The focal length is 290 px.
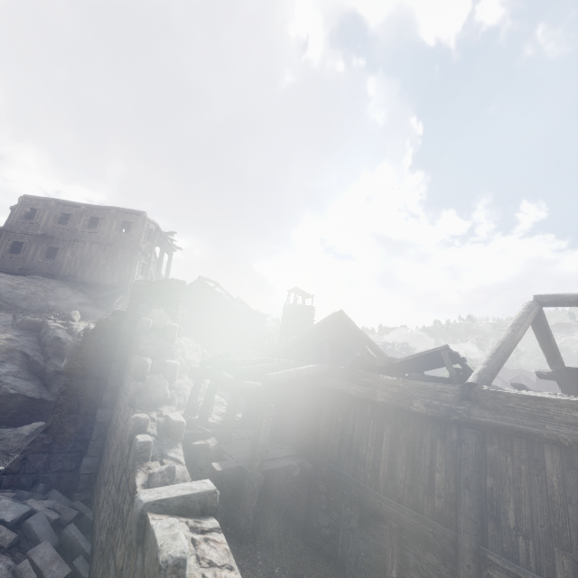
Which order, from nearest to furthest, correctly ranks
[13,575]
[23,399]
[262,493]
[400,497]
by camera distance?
1. [13,575]
2. [400,497]
3. [262,493]
4. [23,399]

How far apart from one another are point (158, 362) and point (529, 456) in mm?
7344

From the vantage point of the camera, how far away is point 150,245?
23.4 m

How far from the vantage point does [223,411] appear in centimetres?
1602

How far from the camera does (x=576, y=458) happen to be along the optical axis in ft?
15.9

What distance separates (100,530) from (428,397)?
710 centimetres

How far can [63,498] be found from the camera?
20.6 feet

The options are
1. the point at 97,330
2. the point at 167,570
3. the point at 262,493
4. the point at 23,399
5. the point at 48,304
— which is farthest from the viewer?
the point at 48,304

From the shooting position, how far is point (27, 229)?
20.9 meters

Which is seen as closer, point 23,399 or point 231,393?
point 231,393

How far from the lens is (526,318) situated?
890 centimetres

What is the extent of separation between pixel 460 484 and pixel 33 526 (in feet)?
26.0

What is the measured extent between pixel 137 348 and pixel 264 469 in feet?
17.2

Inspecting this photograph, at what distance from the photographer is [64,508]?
18.9 ft

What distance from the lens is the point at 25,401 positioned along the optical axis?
11.6m

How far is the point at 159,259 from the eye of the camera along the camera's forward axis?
25.8 m

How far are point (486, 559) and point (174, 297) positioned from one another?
8.94 m

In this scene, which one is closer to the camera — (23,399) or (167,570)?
(167,570)

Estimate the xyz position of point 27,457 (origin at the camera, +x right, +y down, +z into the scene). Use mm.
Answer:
(-5813, 3745, 6426)

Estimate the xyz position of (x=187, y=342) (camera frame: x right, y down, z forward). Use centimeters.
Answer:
(-664, 351, 1889)

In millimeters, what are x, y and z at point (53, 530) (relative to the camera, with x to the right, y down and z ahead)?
(-4172, 4284, 5125)

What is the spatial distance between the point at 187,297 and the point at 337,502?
30.5 metres
